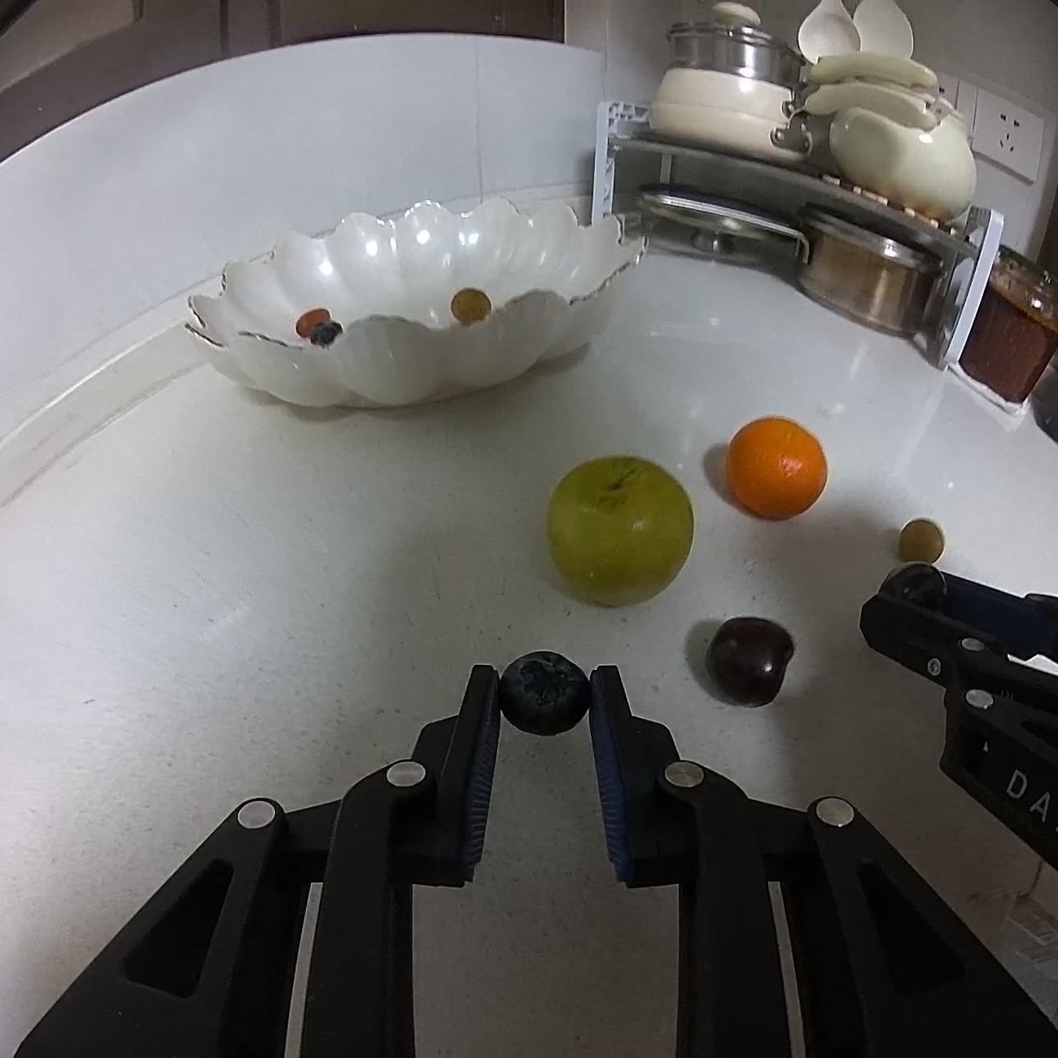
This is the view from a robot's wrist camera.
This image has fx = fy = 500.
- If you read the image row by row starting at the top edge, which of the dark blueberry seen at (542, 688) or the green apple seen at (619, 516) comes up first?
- The green apple.
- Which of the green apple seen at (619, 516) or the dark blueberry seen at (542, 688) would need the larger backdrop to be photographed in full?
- The green apple.
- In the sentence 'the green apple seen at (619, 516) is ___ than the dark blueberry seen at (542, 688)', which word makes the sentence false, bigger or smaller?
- Smaller.
